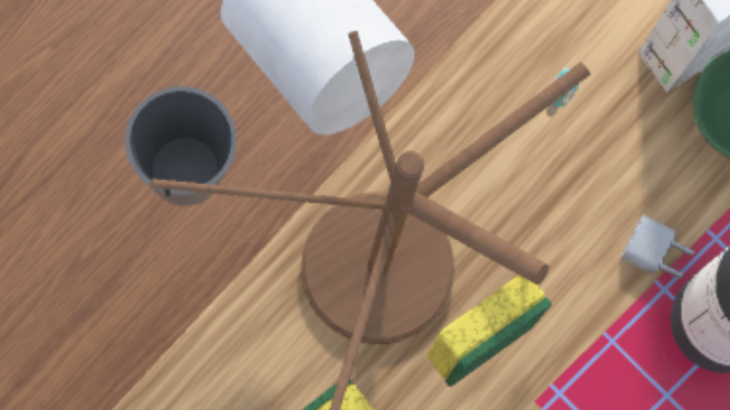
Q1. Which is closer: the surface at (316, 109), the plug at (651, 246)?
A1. the surface at (316, 109)

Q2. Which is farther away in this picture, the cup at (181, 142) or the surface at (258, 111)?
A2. the surface at (258, 111)

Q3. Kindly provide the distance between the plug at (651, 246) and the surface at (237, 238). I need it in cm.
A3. roughly 99 cm

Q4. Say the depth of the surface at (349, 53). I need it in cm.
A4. roughly 125 cm

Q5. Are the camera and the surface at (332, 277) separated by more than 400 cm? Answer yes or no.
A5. no

